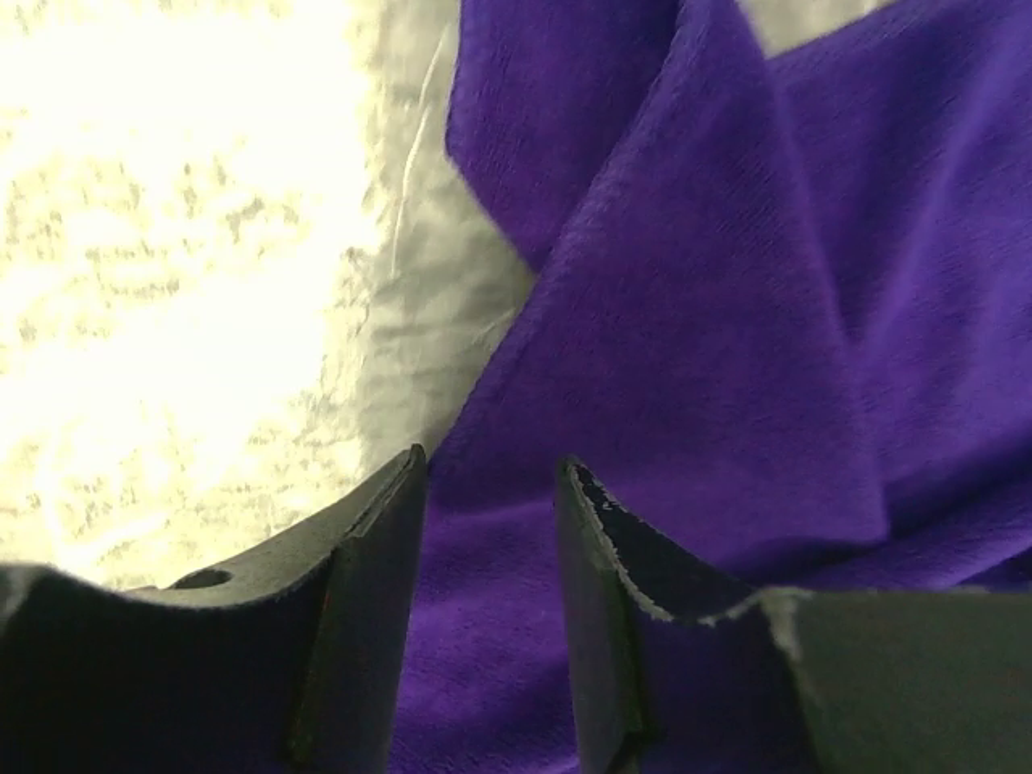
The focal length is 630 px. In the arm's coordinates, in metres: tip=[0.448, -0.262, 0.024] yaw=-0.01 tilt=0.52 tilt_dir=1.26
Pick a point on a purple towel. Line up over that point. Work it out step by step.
Purple towel: pixel (771, 331)
Going straight down, the gripper lands at: (487, 460)
Offset right in the picture ≈ 0.066 m
Offset up in the picture ≈ 0.031 m
Picture right, in the arm's axes = (cos(yaw), sin(yaw)) = (cos(-0.01), sin(-0.01)) = (1.000, -0.010)
Picture up, in the arm's axes = (-sin(yaw), cos(yaw)) = (0.010, 1.000)
Move = offset right × picture right + offset up × picture up = 0.066 × (1.000, -0.010) + 0.031 × (0.010, 1.000) = (0.066, 0.030) m
Goal = tip + move = (0.448, -0.262) + (0.066, 0.030) = (0.514, -0.232) m
Length of the move = √(0.066² + 0.030²) = 0.072 m
Lined up before the move (within 0.02 m)? 0.072 ≥ 0.02, so no
